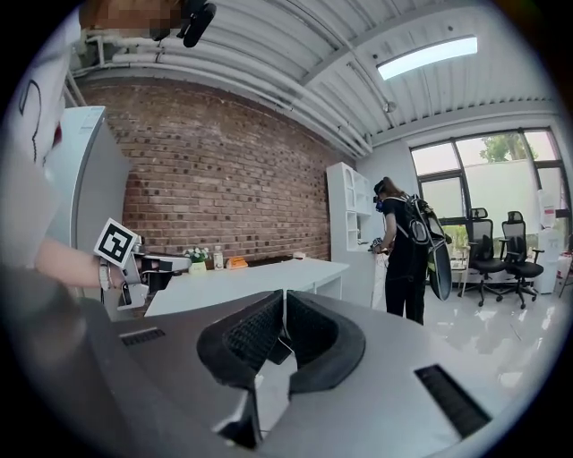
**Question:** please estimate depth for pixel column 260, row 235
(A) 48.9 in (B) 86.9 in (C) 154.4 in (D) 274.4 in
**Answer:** A

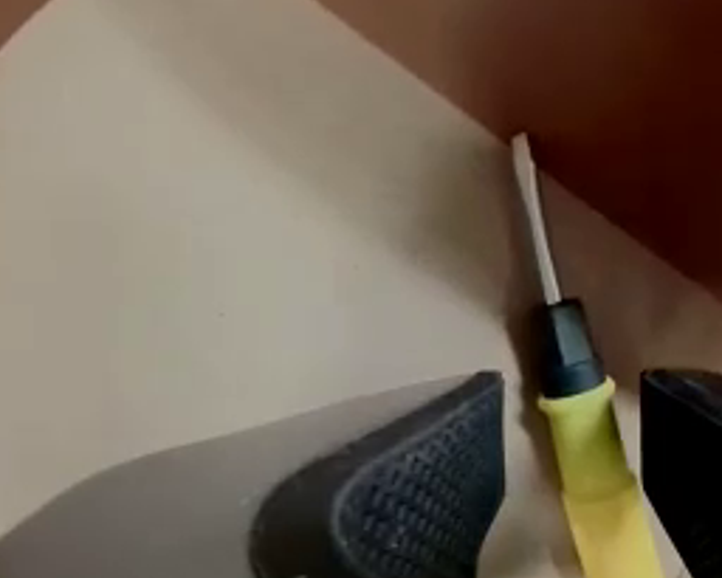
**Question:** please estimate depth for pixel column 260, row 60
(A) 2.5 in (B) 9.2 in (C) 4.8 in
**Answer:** C

